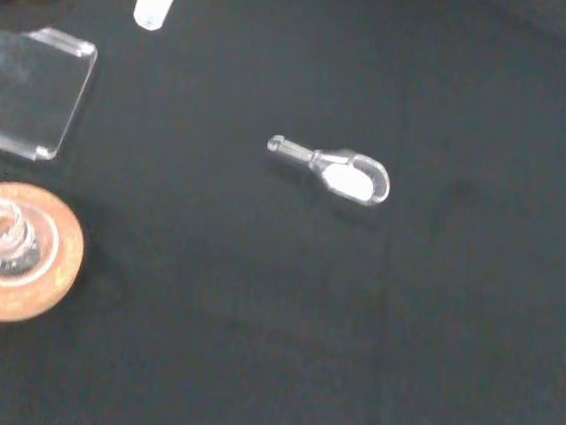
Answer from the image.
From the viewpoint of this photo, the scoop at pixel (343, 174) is 0.498m away.
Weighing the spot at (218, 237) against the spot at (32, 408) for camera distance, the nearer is the spot at (32, 408).
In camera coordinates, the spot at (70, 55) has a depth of 0.448m.
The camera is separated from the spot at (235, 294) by 0.437m.
